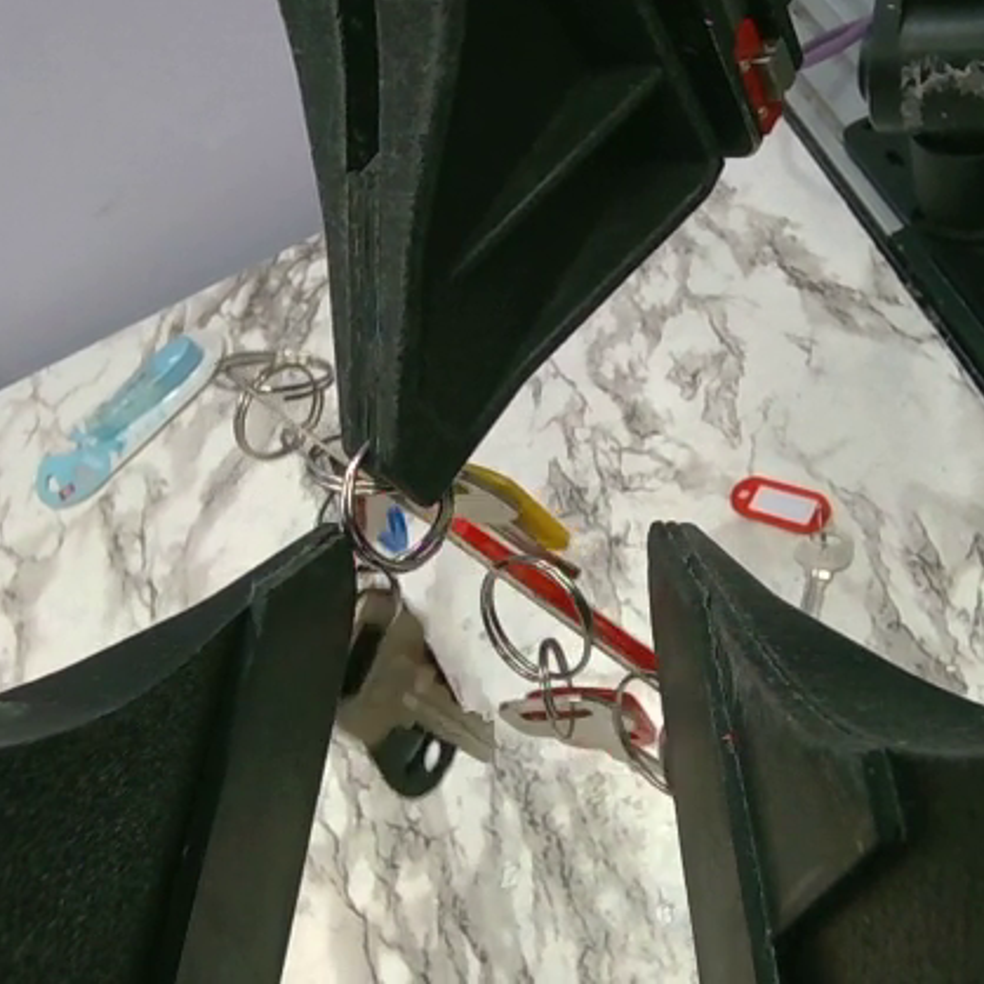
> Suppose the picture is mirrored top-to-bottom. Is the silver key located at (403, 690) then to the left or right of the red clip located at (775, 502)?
left
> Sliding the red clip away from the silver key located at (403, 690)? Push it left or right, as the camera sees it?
right
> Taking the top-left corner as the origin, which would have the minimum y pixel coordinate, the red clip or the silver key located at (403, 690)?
the red clip
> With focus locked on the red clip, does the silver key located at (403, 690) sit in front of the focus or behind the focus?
in front of the focus
